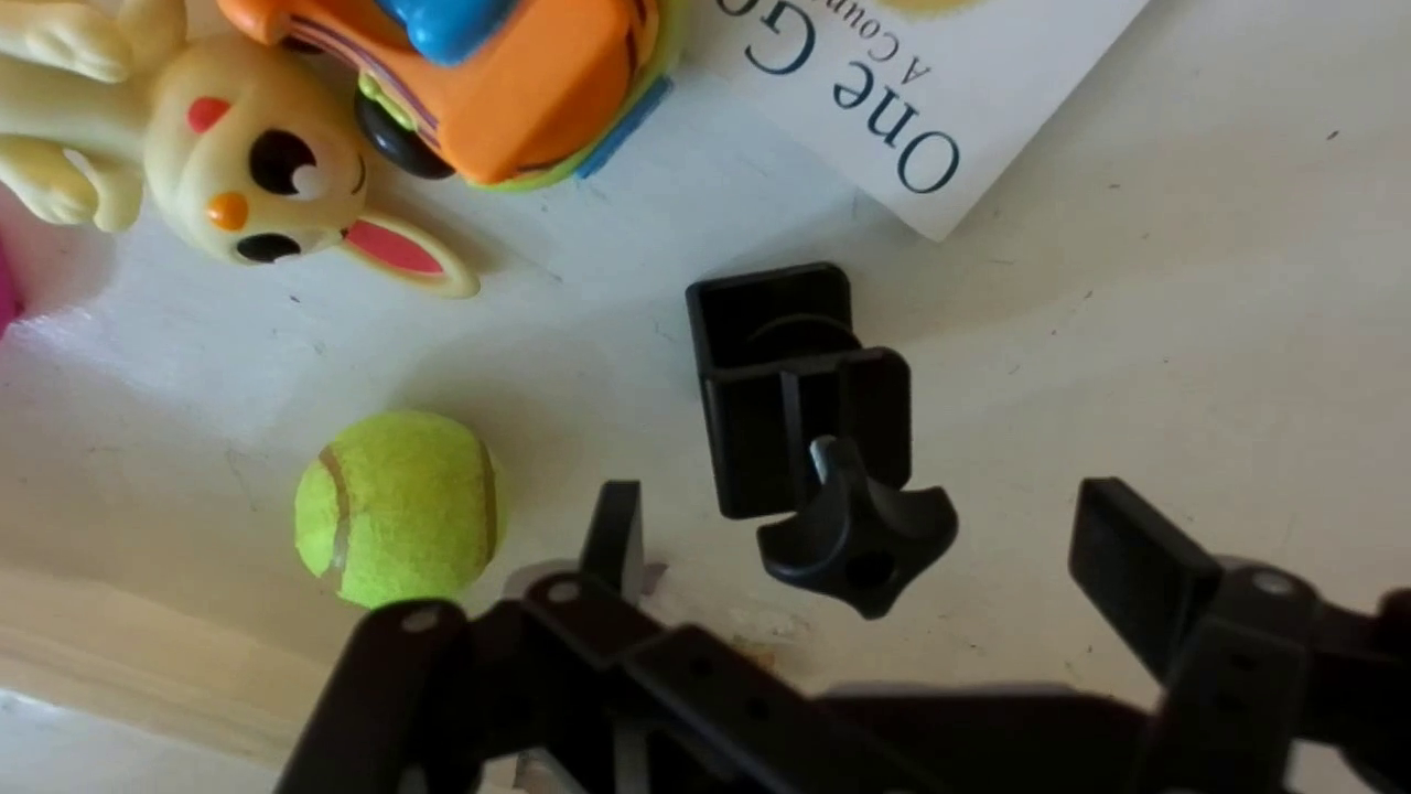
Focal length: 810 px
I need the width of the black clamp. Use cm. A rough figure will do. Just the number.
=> 5
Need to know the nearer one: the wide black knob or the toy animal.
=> wide black knob
